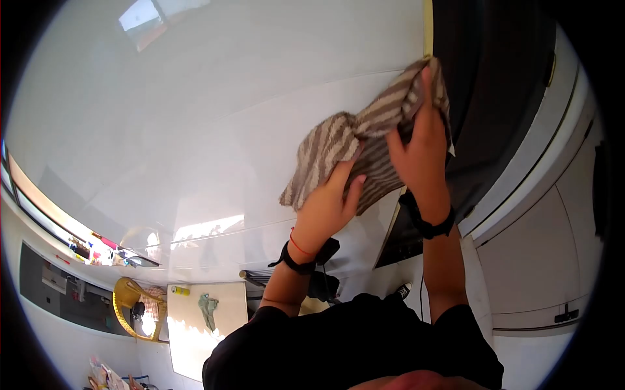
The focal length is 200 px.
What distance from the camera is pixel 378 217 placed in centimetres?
139.0

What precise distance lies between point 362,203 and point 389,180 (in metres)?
0.075

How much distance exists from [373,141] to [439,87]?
0.129 meters

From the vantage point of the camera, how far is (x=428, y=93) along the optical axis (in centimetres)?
17.4

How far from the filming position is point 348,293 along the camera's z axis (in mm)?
1399

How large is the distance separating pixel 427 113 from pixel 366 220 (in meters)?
1.351

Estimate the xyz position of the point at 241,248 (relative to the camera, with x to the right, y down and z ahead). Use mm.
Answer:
(-432, 380, 1266)

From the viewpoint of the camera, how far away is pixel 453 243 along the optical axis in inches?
9.93

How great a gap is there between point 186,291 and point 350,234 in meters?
1.312

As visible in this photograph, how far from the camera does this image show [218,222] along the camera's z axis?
1.466m

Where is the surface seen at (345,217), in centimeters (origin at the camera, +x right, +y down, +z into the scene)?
(5.7, 3.6, 27.9)

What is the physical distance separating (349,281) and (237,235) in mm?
927

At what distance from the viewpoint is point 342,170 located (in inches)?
9.56

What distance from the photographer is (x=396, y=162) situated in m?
0.237

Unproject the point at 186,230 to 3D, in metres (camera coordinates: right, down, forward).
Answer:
(-0.922, 0.295, 1.338)

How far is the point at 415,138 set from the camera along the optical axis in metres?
0.207

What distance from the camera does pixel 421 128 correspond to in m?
0.197
